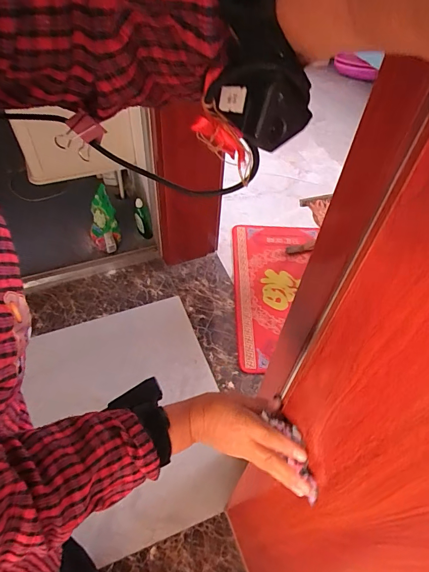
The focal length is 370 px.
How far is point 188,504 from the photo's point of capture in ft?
3.34

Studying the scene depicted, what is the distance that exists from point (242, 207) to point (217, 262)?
0.31 m

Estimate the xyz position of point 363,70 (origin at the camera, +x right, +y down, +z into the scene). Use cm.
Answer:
(82.0, -119.0, 203.8)

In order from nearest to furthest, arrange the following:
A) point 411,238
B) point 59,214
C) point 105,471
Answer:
point 411,238
point 105,471
point 59,214

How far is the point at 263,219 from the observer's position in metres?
1.65

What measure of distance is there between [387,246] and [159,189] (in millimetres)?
1451

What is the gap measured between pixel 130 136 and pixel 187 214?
1.240ft

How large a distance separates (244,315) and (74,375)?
644mm

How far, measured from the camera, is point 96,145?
317 millimetres

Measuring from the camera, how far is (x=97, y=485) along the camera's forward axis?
0.38m

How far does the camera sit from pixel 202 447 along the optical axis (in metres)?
1.07

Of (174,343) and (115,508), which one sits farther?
(174,343)

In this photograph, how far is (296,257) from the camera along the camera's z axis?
1.55 m

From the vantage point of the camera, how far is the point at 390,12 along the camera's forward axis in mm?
125

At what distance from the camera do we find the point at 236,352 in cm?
131.7

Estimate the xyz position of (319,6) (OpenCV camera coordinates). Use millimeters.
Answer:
(42, -111, 147)

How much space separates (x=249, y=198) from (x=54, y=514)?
1.51m

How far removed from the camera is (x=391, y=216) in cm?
19.9

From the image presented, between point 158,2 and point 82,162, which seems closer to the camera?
point 158,2

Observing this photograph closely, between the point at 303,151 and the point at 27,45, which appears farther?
the point at 303,151

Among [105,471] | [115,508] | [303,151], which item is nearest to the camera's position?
[105,471]

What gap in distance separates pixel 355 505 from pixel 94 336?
3.884 feet

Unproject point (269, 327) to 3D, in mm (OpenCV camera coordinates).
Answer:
(207, 156, 1383)
